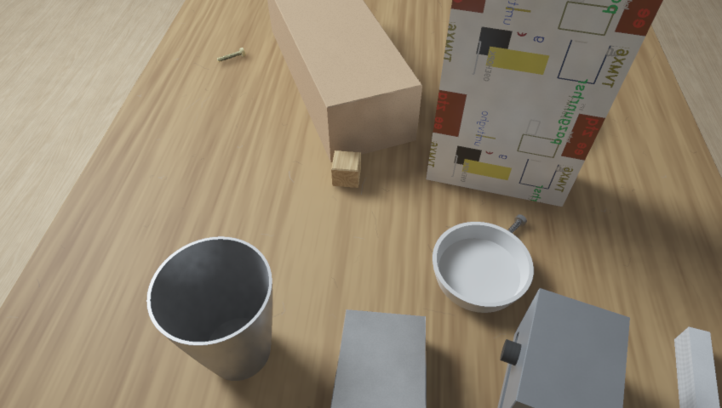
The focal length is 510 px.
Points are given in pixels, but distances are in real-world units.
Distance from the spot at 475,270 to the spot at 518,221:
6.3 centimetres
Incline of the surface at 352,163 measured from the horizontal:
1 degree
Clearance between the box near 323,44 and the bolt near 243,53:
4.0 centimetres
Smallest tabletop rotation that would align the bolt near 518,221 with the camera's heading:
44 degrees
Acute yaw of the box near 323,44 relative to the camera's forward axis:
20 degrees
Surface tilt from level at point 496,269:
0 degrees
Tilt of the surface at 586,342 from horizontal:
0 degrees
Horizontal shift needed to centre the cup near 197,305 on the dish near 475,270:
18.9 centimetres
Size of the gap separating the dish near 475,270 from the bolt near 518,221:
1.0 centimetres
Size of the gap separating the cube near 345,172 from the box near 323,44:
0.7 centimetres
